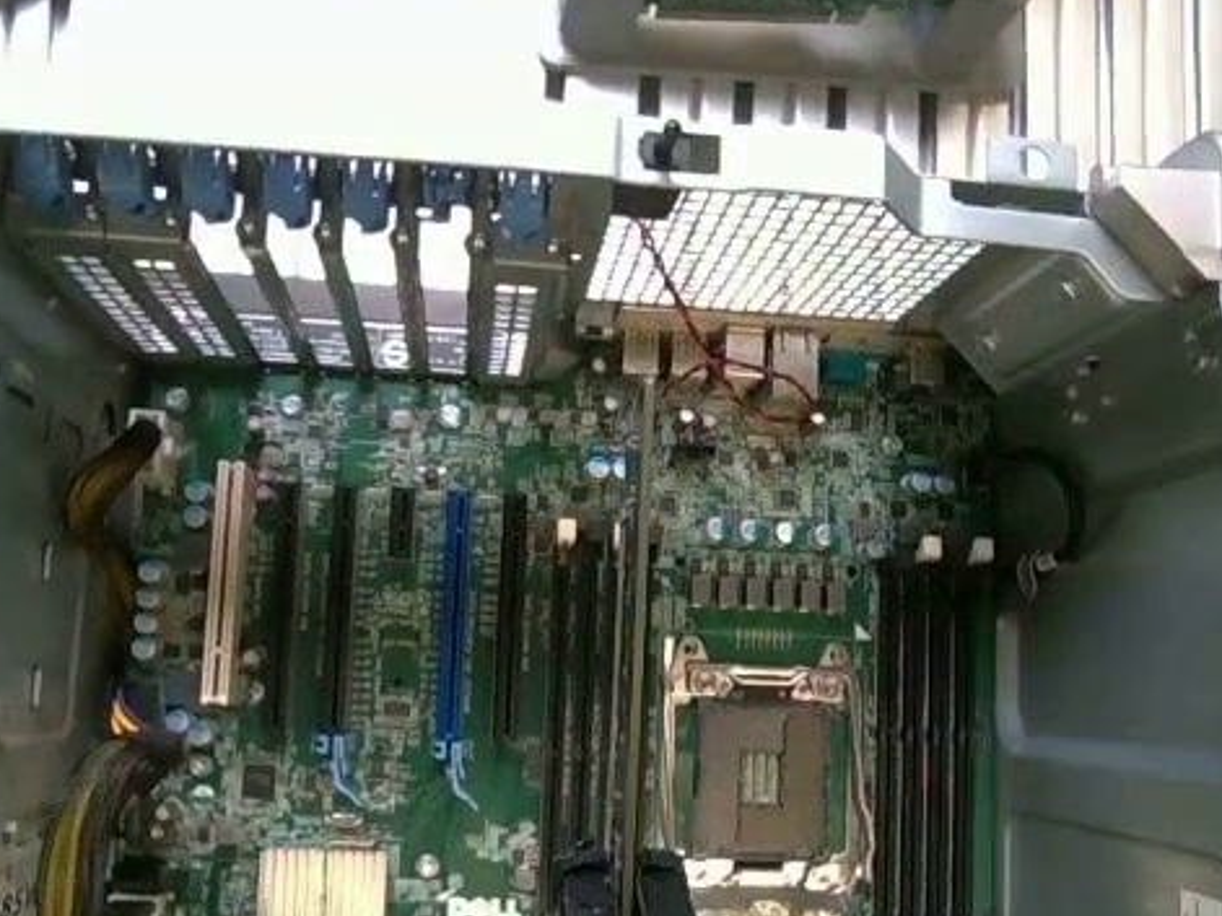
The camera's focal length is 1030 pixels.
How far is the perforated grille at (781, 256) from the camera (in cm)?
31.7
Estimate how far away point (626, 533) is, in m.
0.364
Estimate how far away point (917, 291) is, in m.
0.329
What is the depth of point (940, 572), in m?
0.385
